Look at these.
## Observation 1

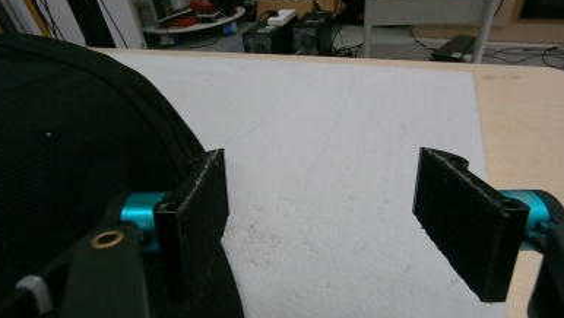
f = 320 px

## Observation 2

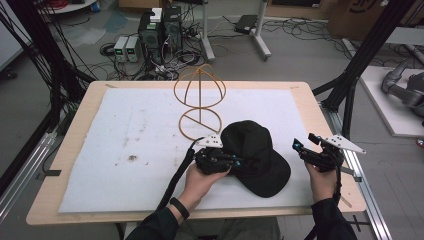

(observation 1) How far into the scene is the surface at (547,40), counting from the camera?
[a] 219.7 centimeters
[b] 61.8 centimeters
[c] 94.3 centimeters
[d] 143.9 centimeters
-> [a] 219.7 centimeters
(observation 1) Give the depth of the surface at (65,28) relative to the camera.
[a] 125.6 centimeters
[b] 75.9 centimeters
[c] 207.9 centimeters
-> [a] 125.6 centimeters
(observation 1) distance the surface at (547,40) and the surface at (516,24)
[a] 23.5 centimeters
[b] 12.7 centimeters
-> [a] 23.5 centimeters
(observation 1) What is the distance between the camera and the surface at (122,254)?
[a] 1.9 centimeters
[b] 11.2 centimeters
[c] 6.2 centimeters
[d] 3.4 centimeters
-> [c] 6.2 centimeters
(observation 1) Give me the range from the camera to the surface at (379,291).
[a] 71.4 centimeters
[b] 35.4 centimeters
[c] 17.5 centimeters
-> [c] 17.5 centimeters
